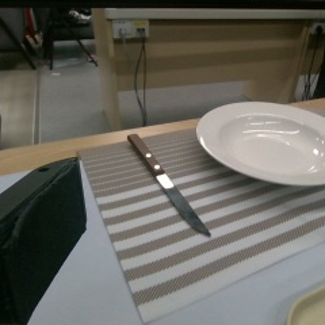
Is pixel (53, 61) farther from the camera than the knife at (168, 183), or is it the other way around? pixel (53, 61)
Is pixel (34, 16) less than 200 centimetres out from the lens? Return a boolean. false
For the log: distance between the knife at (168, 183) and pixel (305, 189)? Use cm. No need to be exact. approximately 17 centimetres
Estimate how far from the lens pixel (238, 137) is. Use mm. approximately 420 millimetres
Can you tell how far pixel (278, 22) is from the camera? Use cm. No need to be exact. approximately 167 centimetres
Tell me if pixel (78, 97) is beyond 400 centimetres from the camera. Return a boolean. false
